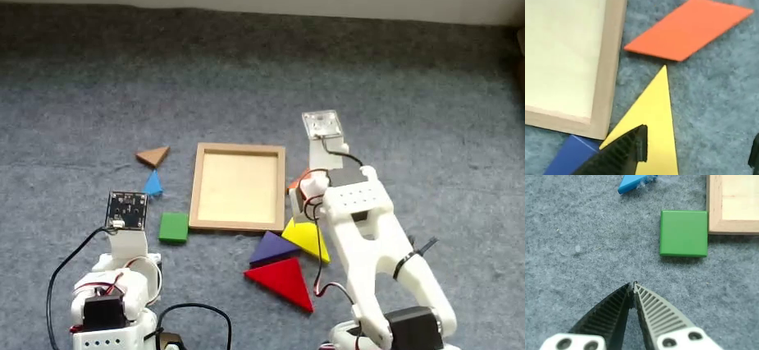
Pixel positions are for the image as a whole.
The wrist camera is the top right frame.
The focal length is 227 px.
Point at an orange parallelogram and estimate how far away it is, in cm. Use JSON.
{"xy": [689, 28], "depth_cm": 12.7}
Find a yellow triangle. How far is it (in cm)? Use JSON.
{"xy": [656, 129], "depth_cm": 14.4}
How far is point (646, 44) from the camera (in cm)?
13.0
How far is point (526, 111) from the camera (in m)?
0.142
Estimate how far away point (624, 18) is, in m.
0.133
